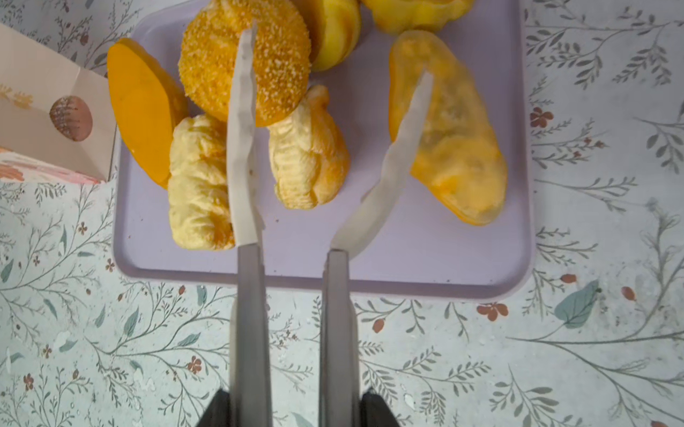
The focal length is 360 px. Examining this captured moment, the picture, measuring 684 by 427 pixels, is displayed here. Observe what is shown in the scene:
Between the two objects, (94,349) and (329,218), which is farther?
(94,349)

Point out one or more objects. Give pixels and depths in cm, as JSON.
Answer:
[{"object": "sugar-crusted round bun", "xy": [217, 58], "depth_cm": 22.0}, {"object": "fake bread", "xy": [306, 152], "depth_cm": 22.9}, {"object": "long golden oval loaf", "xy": [456, 152], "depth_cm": 24.3}]

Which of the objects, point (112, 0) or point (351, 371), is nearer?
point (351, 371)

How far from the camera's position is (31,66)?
0.295 meters

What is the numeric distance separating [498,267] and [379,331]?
9.5cm

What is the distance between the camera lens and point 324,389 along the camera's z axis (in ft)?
0.282

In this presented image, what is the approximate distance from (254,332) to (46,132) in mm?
360

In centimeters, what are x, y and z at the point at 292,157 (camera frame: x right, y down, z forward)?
(-3.3, -3.4, 22.9)

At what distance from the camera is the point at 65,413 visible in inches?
14.36

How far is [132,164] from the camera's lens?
0.369m

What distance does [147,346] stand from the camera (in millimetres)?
343

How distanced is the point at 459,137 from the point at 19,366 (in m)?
0.538

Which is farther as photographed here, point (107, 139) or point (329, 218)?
point (107, 139)

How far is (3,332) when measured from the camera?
1.339 feet

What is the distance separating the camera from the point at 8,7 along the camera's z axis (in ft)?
1.567

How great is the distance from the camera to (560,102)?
0.265 meters

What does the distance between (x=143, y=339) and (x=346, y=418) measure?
34.0cm

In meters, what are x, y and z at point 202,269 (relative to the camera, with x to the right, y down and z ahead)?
(-0.134, 0.050, 0.331)
